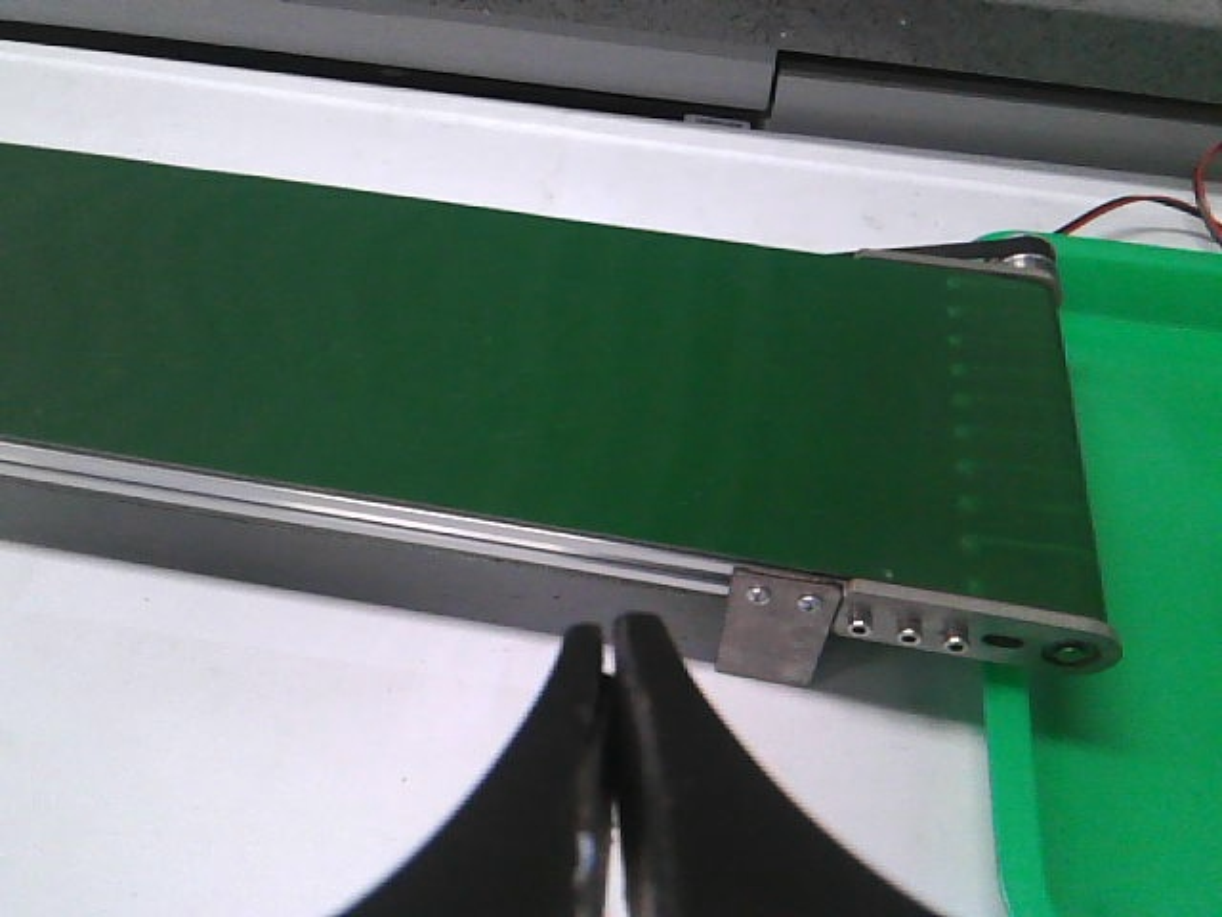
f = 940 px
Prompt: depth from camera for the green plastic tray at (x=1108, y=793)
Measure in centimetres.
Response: 31.3 centimeters

